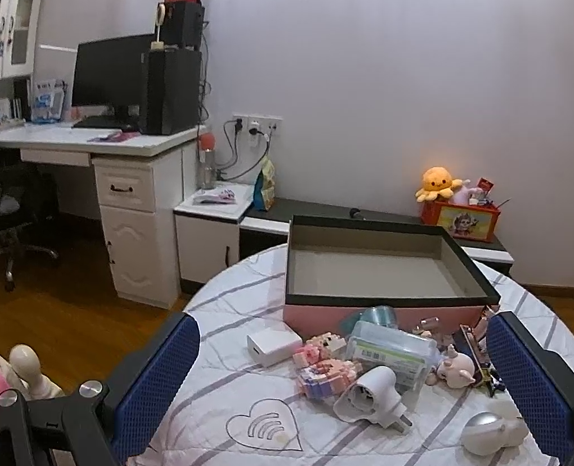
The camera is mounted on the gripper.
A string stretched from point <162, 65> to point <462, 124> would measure 135 cm.
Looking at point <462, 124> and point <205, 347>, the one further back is point <462, 124>.
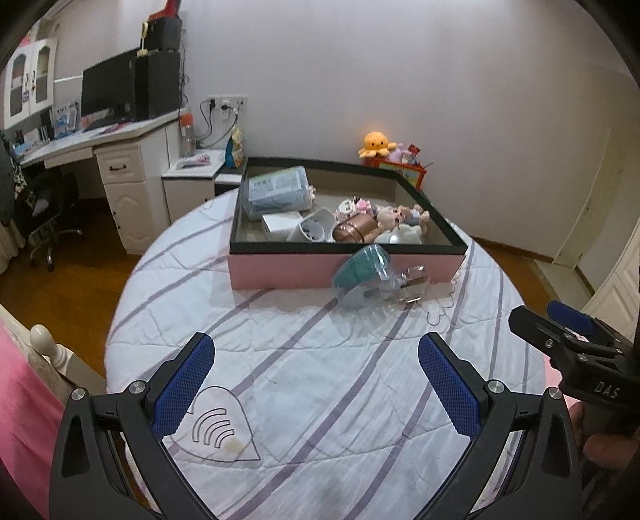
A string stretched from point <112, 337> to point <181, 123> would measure 134 cm.
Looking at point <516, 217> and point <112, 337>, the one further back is point <516, 217>.
